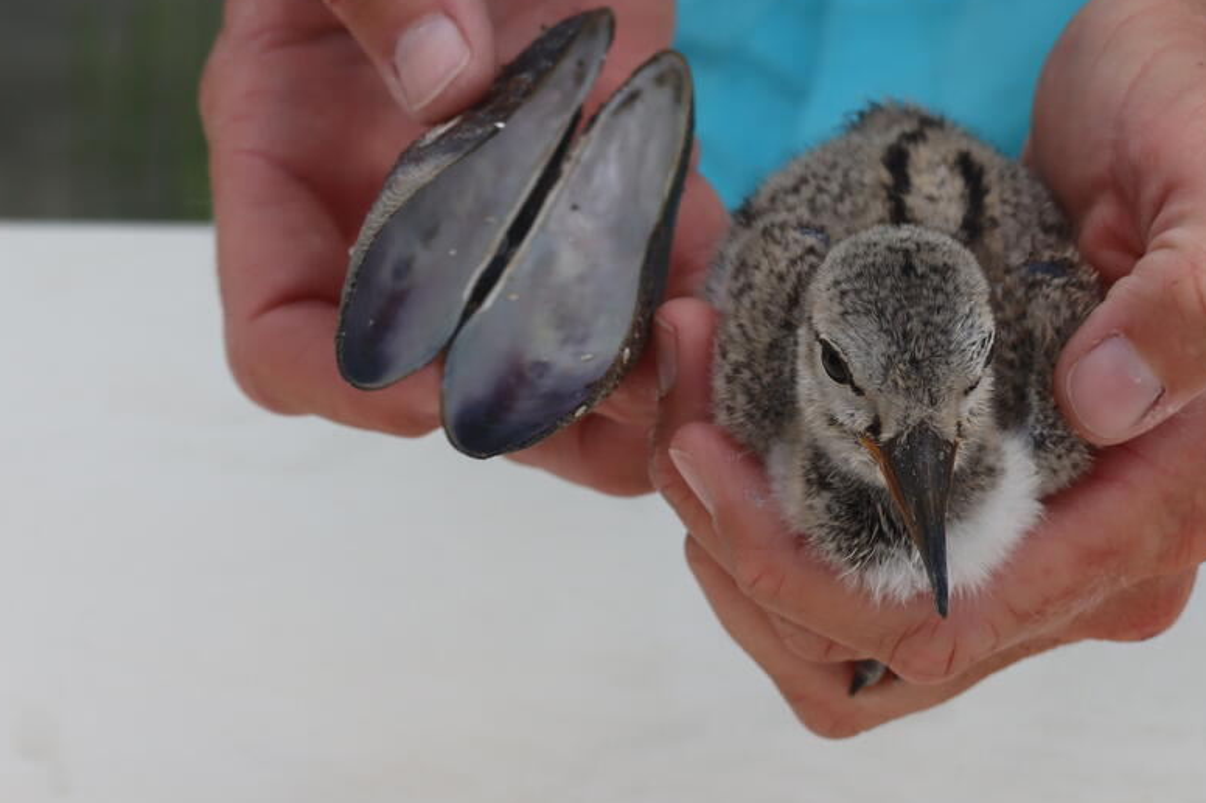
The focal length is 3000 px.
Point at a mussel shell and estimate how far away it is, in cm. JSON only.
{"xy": [577, 274], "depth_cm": 53.1}
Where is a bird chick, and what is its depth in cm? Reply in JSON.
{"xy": [902, 351], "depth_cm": 50.4}
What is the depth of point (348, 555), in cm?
62.0
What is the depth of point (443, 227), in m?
0.53
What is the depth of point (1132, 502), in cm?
50.3
